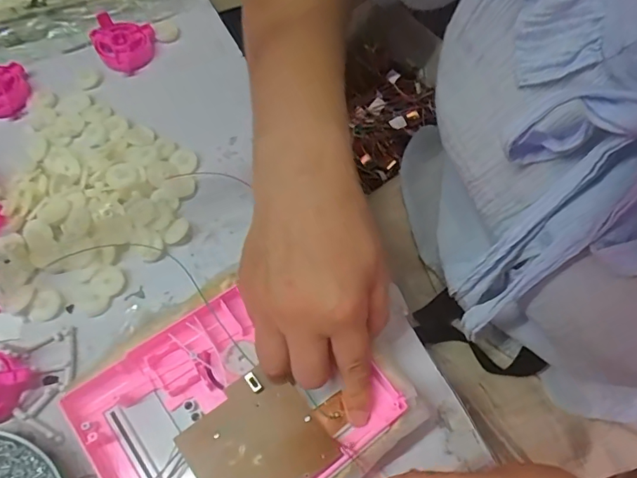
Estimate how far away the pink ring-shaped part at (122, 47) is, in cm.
44.6
